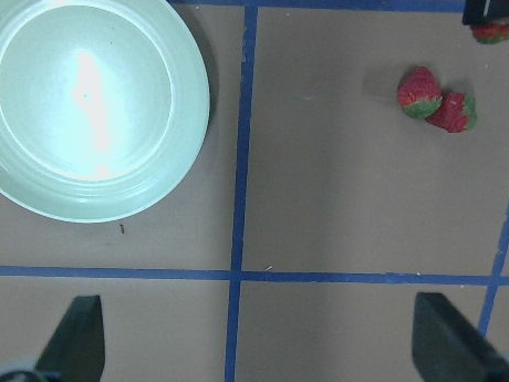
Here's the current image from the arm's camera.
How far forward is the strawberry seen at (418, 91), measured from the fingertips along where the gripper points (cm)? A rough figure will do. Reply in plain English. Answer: Along the gripper's pointing direction, the strawberry seen at (418, 91) lies ahead of the fingertips by 25 cm.
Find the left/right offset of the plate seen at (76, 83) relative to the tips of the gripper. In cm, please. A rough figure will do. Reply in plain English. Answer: Laterally, the plate seen at (76, 83) lies away from the gripper tips by 13 cm to the left.
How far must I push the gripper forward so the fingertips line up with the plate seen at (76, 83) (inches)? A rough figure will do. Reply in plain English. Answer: Only counting the approach direction, the plate seen at (76, 83) is forward of the fingertip plane by 10 in.
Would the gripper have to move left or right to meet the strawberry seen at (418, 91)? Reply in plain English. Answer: The strawberry seen at (418, 91) lies to the gripper's right.
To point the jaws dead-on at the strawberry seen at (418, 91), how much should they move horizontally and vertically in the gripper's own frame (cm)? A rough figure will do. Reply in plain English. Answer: The alignment correction needed for the strawberry seen at (418, 91) in the gripper's own frame is 13 cm to the right and 6 cm up.
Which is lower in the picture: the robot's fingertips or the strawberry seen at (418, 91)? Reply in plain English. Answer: In the picture, the robot's fingertips appear lower than the strawberry seen at (418, 91).
